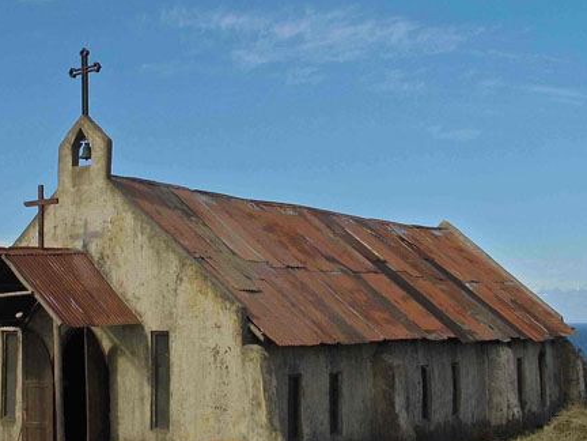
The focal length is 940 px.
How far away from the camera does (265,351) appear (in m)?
14.4

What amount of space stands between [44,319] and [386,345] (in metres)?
6.38

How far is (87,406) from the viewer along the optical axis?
15.6m

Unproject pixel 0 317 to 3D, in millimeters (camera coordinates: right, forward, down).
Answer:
(-5484, 17321, 1828)

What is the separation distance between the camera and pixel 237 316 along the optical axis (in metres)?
14.8

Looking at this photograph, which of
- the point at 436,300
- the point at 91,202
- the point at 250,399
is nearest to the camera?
the point at 250,399

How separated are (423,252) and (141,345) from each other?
34.6ft

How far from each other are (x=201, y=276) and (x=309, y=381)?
8.05 feet

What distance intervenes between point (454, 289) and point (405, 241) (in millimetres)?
2806

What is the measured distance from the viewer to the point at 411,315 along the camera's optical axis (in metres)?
18.9

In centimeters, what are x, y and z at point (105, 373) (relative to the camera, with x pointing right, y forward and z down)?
(-333, 1649, 271)

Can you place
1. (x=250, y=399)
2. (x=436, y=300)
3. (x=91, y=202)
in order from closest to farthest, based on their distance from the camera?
(x=250, y=399) < (x=91, y=202) < (x=436, y=300)

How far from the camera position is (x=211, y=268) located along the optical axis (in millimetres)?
15751

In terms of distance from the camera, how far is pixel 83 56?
17.8 m

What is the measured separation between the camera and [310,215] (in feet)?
74.7

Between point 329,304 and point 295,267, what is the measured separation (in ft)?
4.62

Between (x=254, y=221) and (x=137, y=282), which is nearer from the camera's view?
(x=137, y=282)

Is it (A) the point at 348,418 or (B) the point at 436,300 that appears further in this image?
(B) the point at 436,300

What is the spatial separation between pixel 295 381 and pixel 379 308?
3.62m

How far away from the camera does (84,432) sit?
17347 millimetres

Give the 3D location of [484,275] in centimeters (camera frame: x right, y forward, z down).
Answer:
(505, 2553, 147)

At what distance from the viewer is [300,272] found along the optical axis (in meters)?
18.2

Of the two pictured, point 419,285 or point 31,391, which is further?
point 419,285
